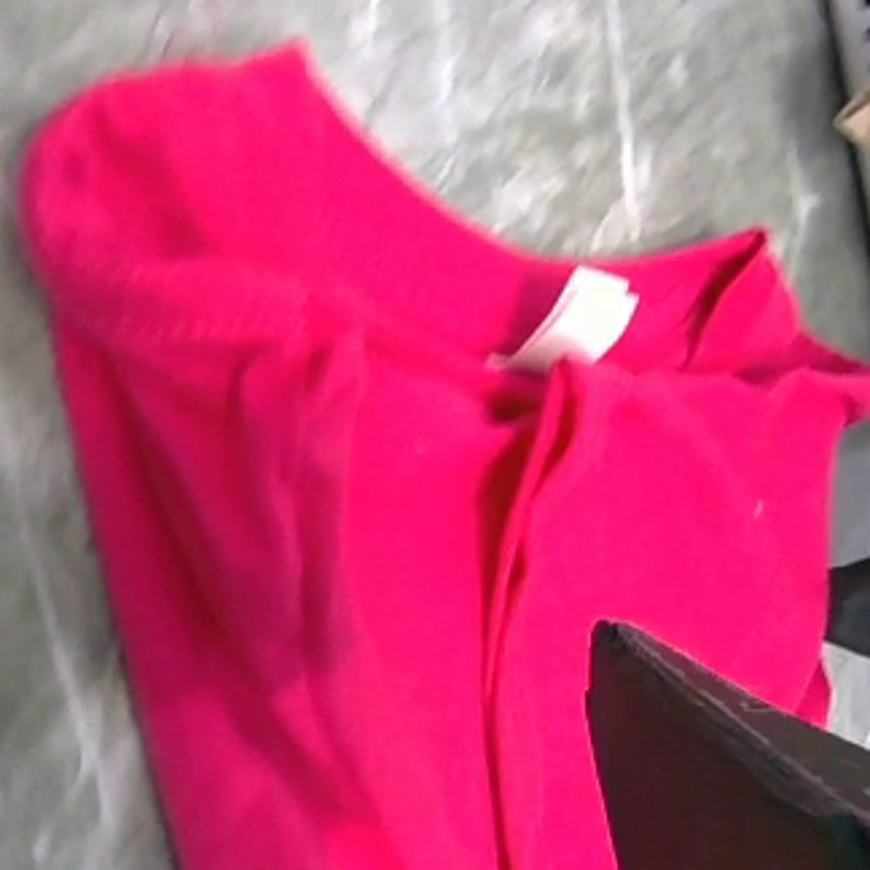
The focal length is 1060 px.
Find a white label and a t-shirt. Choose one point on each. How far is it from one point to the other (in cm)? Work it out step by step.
White label: pixel (592, 312), depth ≈ 23.4 cm
T-shirt: pixel (371, 522), depth ≈ 19.6 cm
Offset across the image ≈ 6.9 cm
Depth offset = 23.4 - 19.6 = 3.8 cm
Distance = sqrt(offset across the image^2 + depth offset^2) = sqrt(6.9^2 + 3.8^2) = 7.9 cm
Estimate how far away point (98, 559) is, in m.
0.17
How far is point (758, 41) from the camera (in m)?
0.35
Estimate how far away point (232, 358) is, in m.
0.17
